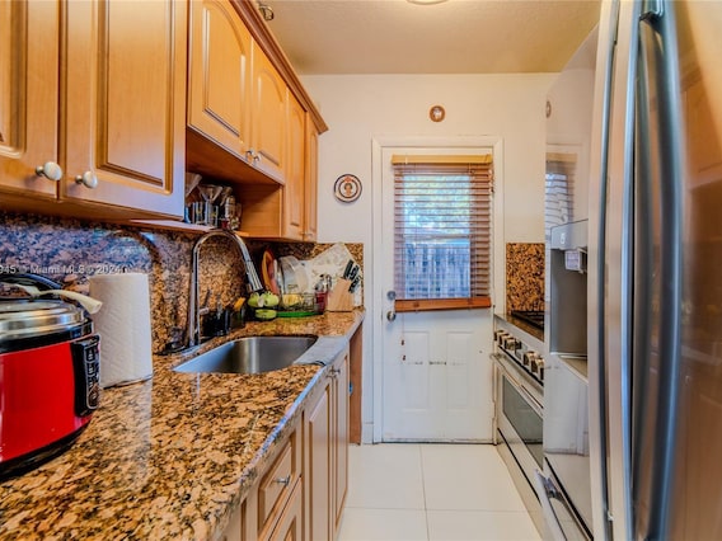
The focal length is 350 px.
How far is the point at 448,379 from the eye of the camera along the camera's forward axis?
243 centimetres

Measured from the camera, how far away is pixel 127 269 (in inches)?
47.8

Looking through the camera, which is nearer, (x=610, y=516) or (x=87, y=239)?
(x=610, y=516)

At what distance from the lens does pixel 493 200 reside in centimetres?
239

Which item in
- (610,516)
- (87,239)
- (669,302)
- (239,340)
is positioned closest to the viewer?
(669,302)

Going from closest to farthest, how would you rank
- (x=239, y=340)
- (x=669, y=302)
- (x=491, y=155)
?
(x=669, y=302), (x=239, y=340), (x=491, y=155)

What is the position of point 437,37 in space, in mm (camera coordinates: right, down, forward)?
(448, -1355, 2004)

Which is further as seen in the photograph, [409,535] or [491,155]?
[491,155]

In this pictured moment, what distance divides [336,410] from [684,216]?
1.27 meters

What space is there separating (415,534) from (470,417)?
0.96m

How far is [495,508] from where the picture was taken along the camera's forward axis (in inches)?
69.6

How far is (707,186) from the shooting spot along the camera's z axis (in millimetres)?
517

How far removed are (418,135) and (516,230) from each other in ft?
3.12

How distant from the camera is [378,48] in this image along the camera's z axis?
2124mm

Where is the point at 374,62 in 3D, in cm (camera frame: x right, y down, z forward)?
(9, -137, 228)

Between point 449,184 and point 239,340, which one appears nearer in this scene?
point 239,340

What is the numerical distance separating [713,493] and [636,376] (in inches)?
7.2

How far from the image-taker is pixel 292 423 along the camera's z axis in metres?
0.82

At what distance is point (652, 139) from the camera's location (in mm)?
604

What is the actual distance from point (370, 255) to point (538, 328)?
116cm

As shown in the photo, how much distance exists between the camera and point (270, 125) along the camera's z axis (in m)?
1.61

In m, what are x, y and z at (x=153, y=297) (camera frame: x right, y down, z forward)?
(-0.80, 0.10, 1.34)

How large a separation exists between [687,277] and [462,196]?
6.35 ft
